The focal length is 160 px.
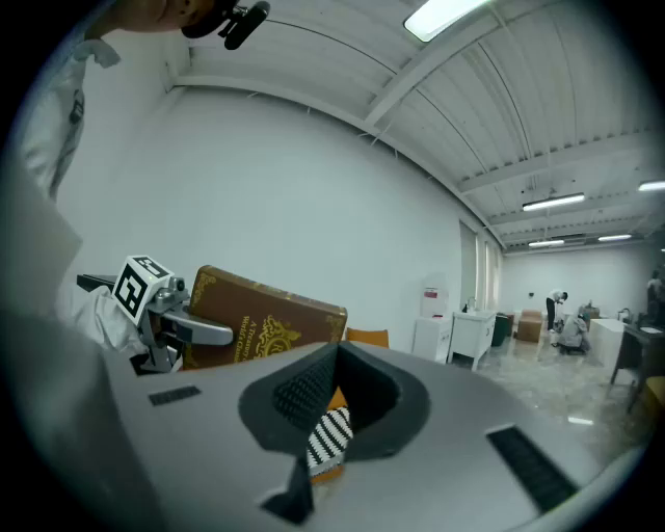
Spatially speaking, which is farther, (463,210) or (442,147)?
(463,210)

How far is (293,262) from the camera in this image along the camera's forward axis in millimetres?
1090

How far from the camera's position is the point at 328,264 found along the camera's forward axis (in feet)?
3.971

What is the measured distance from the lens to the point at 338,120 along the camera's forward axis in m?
1.374

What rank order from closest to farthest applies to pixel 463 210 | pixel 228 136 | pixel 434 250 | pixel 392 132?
pixel 228 136
pixel 392 132
pixel 434 250
pixel 463 210

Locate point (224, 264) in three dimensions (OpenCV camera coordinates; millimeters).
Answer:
(-721, 4, 886)

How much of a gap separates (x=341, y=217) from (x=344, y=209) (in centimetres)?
8.8

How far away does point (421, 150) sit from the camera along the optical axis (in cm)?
167.1

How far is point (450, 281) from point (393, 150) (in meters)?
2.027

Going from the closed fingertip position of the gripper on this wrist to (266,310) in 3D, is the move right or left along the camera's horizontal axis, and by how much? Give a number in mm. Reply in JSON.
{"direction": "left", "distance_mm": 83}

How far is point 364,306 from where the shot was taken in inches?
52.25

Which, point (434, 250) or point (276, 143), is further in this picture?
point (434, 250)

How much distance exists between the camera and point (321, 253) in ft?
3.905

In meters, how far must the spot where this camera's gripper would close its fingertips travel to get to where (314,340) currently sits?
0.102

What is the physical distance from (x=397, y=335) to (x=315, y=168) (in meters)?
1.776

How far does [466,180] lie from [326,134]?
2357 millimetres

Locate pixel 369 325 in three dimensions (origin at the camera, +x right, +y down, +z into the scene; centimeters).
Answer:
(29.3, 55.7, 133.8)

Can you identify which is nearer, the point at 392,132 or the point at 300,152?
the point at 300,152

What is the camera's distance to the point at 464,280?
259.6cm

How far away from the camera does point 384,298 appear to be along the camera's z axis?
1.435m

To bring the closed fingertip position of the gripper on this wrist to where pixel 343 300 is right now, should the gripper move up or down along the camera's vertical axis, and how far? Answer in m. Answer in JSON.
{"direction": "down", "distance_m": 0.246}

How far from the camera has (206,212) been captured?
841mm

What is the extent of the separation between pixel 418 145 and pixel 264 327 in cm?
244.5

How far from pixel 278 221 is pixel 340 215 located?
1.665 ft

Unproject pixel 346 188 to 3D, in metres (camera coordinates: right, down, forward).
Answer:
(0.088, -0.681, 1.336)

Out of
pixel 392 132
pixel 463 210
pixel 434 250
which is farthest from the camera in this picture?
pixel 463 210

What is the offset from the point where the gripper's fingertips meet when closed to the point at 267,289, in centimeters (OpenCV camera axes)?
(-8.5, -1.9, 9.0)
